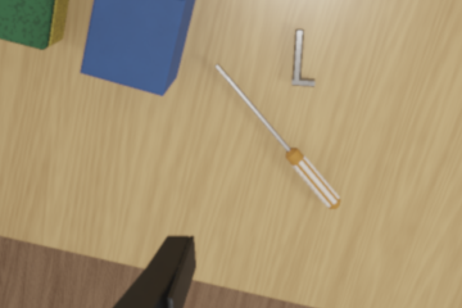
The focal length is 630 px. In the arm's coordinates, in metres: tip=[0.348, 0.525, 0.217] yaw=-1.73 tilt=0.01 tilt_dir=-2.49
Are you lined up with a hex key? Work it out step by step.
Hex key: pixel (299, 60)
Spot straight below the gripper: (324, 58)
Gap right in the image ≈ -0.016 m
Gap up in the image ≈ -0.001 m
Image right, in the arm's axes = (cos(yaw), sin(yaw)) = (cos(-1.73), sin(-1.73)) = (-0.159, -0.987)
Image up, in the arm's axes = (-sin(yaw), cos(yaw)) = (0.987, -0.159)
Move = gap right × image right + gap up × image up = -0.016 × (-0.159, -0.987) + (-0.001) × (0.987, -0.159) = (0.002, 0.016) m
Target = tip + move = (0.348, 0.525) + (0.002, 0.016) = (0.350, 0.541) m
Length of the move = √(0.002² + 0.016²) = 0.016 m
Lined up (within 0.02 m)? 0.016 < 0.02, so yes
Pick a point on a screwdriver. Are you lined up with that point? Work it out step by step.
Screwdriver: pixel (293, 154)
Spot straight below the gripper: (324, 58)
Gap right in the image ≈ -0.020 m
Gap up in the image ≈ -0.063 m
Image right, in the arm's axes = (cos(yaw), sin(yaw)) = (cos(-1.73), sin(-1.73)) = (-0.159, -0.987)
Image up, in the arm's axes = (-sin(yaw), cos(yaw)) = (0.987, -0.159)
Move = gap right × image right + gap up × image up = -0.020 × (-0.159, -0.987) + (-0.063) × (0.987, -0.159) = (-0.059, 0.030) m
Target = tip + move = (0.348, 0.525) + (-0.059, 0.030) = (0.289, 0.555) m
Length of the move = √((-0.059)² + 0.030²) = 0.066 m
Lined up (within 0.02 m)? 0.066 ≥ 0.02, so no
